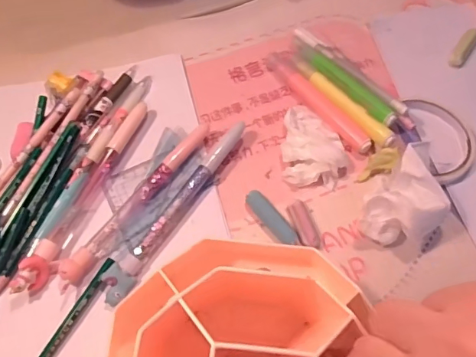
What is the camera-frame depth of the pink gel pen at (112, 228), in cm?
37.7
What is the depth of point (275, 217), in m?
0.369
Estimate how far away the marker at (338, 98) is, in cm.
42.2
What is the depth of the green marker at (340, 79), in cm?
43.0
